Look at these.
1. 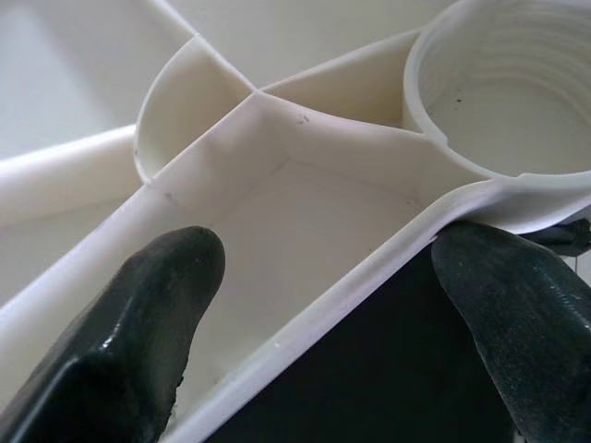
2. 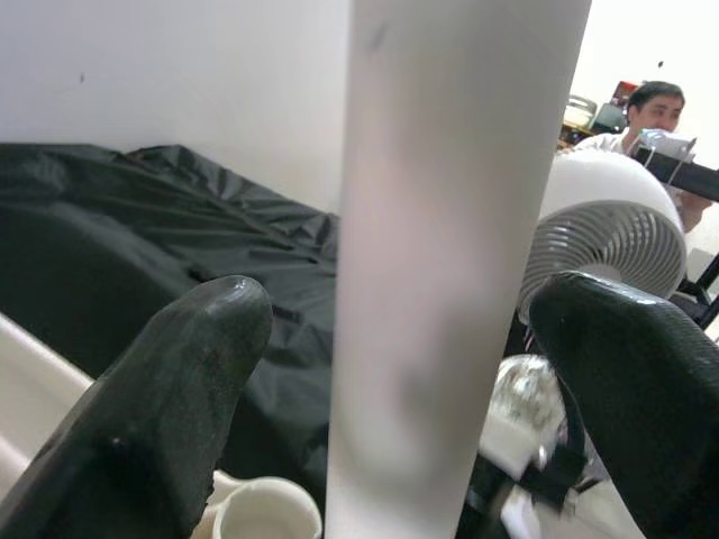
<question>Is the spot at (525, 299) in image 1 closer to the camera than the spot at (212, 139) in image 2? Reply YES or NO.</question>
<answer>YES.</answer>
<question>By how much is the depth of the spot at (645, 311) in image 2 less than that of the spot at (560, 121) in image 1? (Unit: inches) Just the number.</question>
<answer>1.3</answer>
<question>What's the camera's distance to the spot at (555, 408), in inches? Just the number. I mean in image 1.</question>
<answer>2.4</answer>
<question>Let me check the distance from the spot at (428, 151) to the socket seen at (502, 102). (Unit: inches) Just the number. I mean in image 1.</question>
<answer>1.8</answer>
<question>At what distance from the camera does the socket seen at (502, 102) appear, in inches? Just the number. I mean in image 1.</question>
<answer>4.5</answer>
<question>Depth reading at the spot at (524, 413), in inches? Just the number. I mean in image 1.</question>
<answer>2.5</answer>
